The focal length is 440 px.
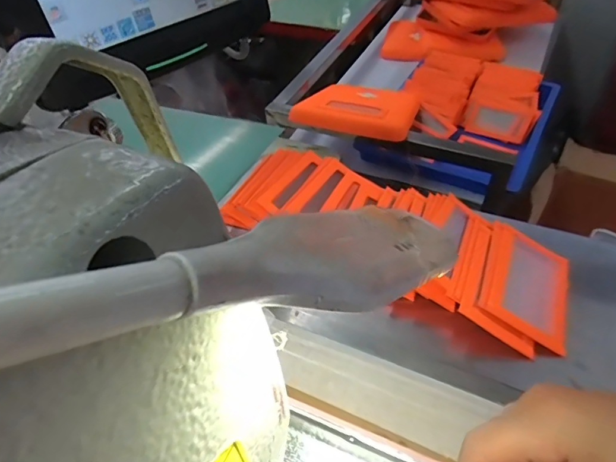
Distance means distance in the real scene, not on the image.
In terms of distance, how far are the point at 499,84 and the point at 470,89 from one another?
5.5 cm

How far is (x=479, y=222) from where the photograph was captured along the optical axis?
15.71 inches

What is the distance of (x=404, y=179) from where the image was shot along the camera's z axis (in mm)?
751

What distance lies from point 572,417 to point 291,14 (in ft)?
5.94

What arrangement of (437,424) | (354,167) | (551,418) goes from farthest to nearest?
1. (354,167)
2. (437,424)
3. (551,418)

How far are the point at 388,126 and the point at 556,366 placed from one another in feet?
1.29

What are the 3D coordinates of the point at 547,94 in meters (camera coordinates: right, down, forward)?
(0.464, -0.265, 0.849)

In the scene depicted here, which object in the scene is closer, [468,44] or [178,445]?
[178,445]

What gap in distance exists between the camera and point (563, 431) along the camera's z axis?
206 millimetres

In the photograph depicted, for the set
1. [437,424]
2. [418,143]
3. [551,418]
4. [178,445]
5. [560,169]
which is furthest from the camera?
[560,169]

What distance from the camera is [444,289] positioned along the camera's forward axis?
34.7 cm

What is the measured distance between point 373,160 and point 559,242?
0.40 m

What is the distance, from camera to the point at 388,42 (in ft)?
3.63

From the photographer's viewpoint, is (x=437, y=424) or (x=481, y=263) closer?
(x=437, y=424)

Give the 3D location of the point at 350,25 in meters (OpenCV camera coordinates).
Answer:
(0.160, -0.771, 1.626)

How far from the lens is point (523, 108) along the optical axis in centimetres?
78.6

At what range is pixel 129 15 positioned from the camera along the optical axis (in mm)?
294

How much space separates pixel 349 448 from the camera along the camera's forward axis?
0.27 metres

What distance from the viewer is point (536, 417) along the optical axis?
213mm

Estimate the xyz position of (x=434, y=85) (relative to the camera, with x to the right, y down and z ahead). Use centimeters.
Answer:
(23.2, -26.7, 80.2)

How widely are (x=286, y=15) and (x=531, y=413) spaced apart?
1829mm

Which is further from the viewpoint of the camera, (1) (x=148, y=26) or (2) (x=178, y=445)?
(1) (x=148, y=26)

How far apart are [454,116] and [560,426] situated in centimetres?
68.6
